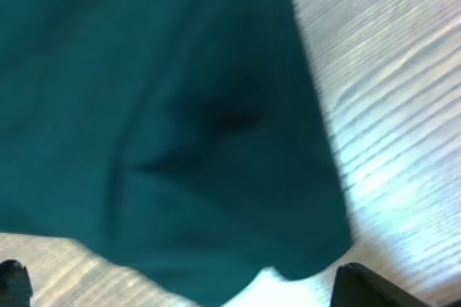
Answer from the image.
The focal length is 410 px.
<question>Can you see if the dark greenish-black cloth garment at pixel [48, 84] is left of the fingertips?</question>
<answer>yep</answer>
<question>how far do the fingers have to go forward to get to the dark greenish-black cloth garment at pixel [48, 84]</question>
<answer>209 mm</answer>
